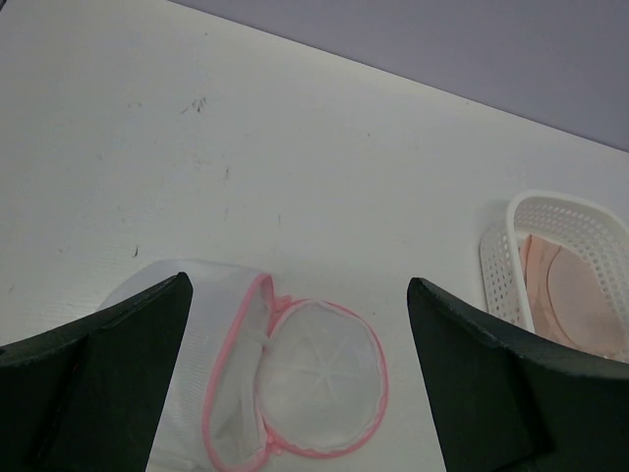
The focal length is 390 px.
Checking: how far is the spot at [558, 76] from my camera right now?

~62.6 cm

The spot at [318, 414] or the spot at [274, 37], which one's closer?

The spot at [318, 414]

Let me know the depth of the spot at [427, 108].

~64.1 cm

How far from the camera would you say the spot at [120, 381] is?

~9.7 cm

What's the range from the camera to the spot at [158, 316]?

~12.0 cm

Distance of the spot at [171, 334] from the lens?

~13.1 cm

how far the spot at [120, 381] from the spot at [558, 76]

~75.9 cm

